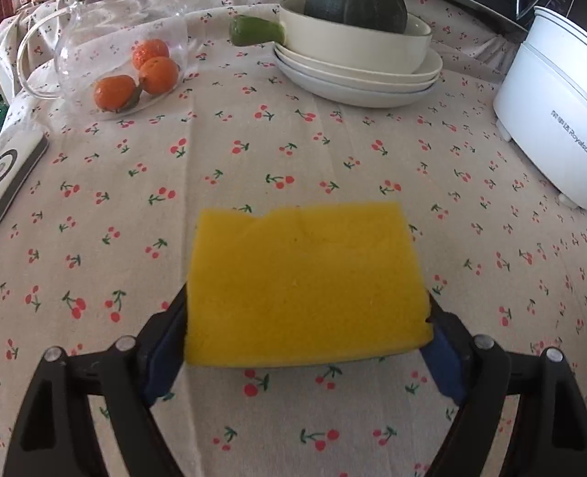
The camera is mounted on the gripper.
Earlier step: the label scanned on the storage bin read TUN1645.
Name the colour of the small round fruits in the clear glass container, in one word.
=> Orange
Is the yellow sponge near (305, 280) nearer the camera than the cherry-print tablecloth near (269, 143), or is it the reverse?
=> the yellow sponge
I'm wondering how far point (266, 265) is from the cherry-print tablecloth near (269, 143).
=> approx. 12.4 cm
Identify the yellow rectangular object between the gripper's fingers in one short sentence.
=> It is a yellow sponge.
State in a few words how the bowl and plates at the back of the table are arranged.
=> Stacked on top of each other
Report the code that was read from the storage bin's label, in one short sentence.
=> The storage bin's label read TUN1645.
